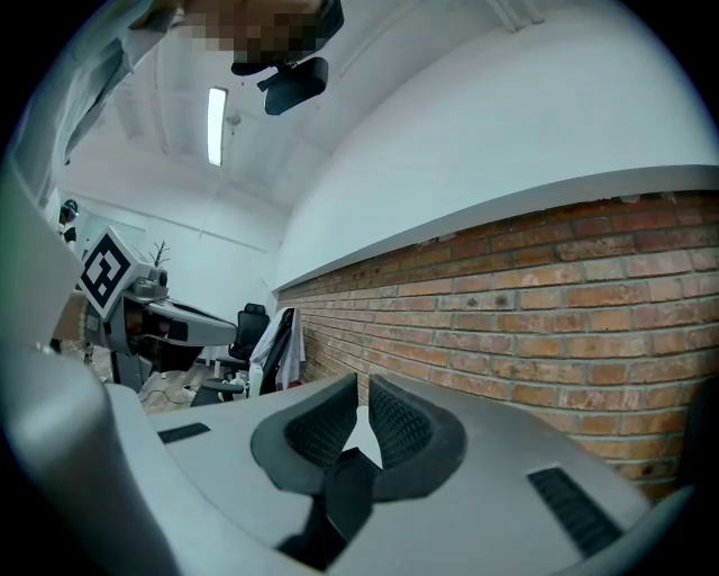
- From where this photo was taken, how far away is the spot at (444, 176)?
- 47.5 cm
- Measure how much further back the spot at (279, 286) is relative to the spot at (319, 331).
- 108.1 cm
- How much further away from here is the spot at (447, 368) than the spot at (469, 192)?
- 7.3 cm
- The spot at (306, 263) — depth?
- 144.5 cm
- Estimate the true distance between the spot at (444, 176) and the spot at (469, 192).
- 13.3 cm
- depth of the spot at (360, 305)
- 91.9 cm
